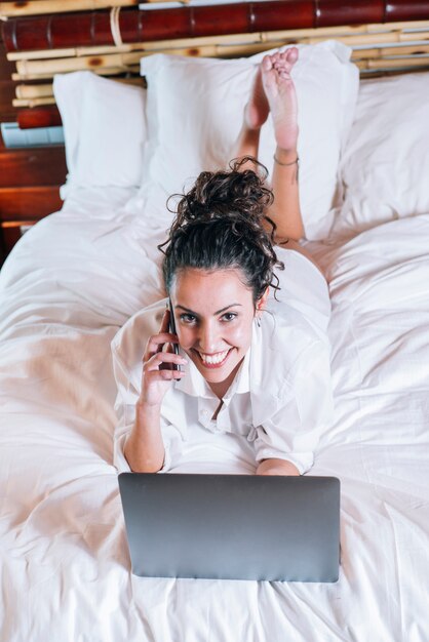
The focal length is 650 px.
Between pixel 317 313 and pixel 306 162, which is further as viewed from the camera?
pixel 306 162

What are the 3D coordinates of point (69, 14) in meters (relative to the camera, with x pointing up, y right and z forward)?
(1.10, -0.52, 2.31)

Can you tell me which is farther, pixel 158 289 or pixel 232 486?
pixel 158 289

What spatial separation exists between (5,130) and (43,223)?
0.73m

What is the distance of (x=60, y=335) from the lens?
1.49 meters

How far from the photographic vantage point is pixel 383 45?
222cm

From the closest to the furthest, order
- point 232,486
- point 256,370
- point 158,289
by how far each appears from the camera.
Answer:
point 232,486 < point 256,370 < point 158,289

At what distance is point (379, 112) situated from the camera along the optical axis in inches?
78.8

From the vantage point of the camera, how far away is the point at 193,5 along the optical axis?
7.35 ft

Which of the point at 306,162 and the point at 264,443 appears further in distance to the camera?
the point at 306,162

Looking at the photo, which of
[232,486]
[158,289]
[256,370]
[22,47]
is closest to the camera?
[232,486]

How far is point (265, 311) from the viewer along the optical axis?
124cm

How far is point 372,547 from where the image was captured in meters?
0.96

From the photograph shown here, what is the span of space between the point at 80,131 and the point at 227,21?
2.05ft

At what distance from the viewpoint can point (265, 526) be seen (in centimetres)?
89

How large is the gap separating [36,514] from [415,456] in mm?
660

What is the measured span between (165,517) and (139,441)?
250 millimetres

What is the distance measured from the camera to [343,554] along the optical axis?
97 cm

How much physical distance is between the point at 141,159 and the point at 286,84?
671 mm

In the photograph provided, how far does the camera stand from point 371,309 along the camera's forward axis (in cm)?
149

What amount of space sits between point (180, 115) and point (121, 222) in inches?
15.5

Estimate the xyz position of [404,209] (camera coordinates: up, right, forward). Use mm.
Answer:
(316, 540, 1830)

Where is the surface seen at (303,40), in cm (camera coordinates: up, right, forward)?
(96, 30, 220)
